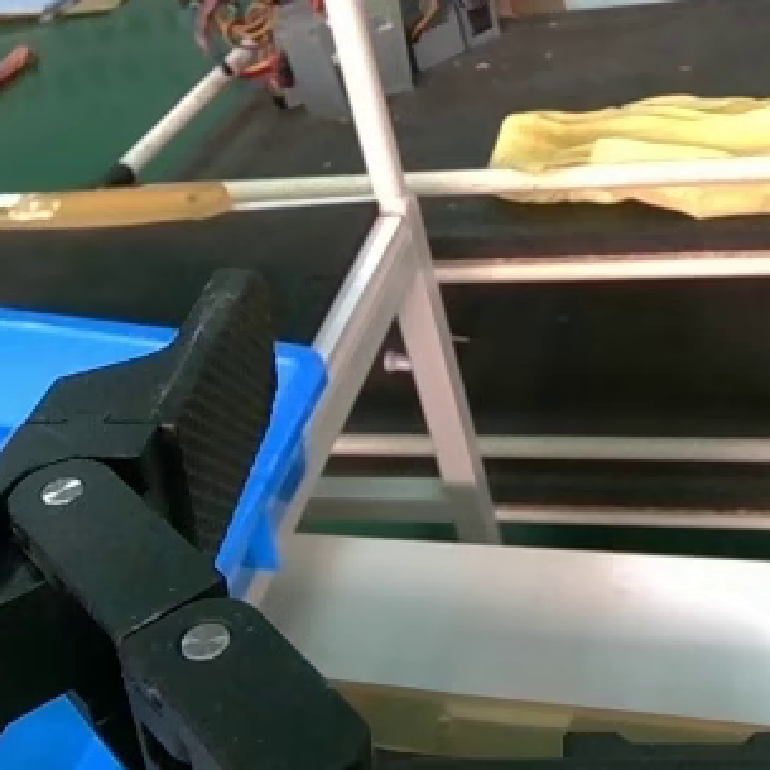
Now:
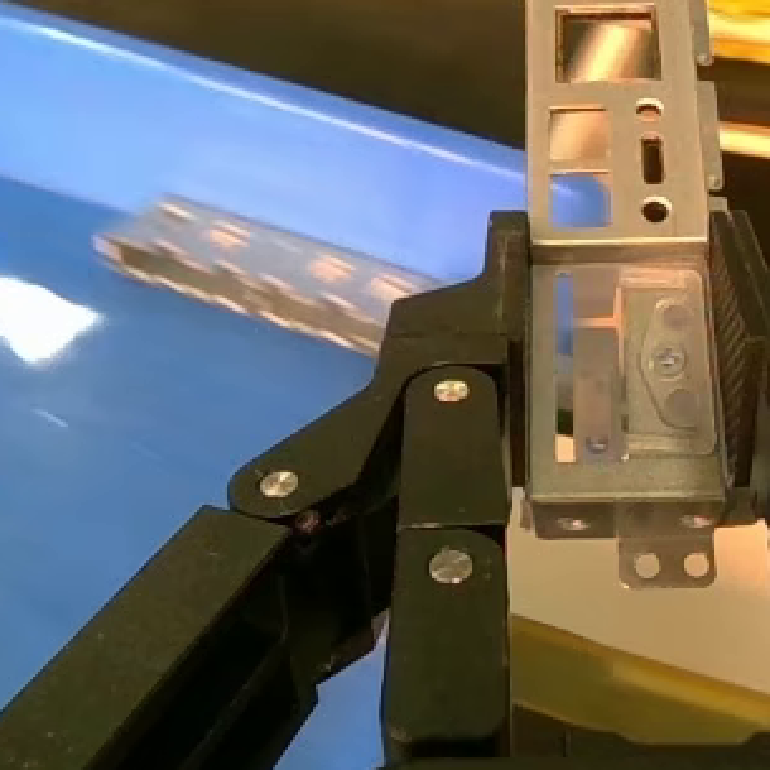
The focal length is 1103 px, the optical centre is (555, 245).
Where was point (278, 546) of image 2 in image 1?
on the gripper
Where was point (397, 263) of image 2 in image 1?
hidden
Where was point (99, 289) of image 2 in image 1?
hidden
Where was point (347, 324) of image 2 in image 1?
hidden
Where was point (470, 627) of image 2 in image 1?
on the gripper
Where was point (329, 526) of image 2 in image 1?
on the gripper
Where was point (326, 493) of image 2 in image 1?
on the gripper
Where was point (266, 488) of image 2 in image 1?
on the gripper
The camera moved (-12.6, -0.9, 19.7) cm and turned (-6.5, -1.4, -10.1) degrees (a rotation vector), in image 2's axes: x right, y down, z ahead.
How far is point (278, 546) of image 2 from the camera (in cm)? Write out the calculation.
Match in image 1: it moves with the camera, so can't triangulate
Depth by eye ≈ 9.9 cm
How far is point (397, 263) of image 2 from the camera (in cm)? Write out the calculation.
Match in image 1: hidden, so can't triangulate
Depth by eye ≈ 37.6 cm
